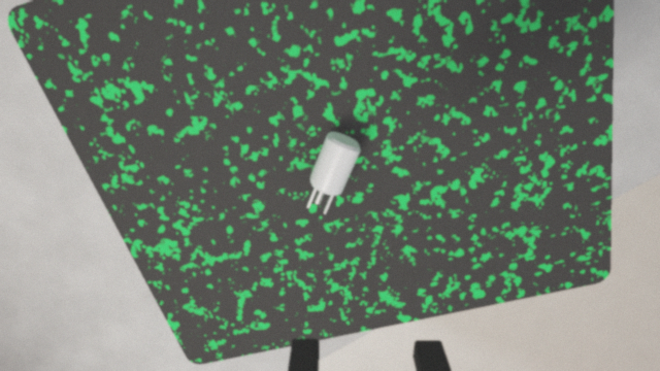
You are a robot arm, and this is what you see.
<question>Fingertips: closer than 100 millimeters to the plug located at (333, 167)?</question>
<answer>no</answer>
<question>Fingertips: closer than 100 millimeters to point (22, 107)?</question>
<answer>no</answer>
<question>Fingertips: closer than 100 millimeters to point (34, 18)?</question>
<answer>no</answer>
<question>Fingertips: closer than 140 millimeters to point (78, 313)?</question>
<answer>no</answer>
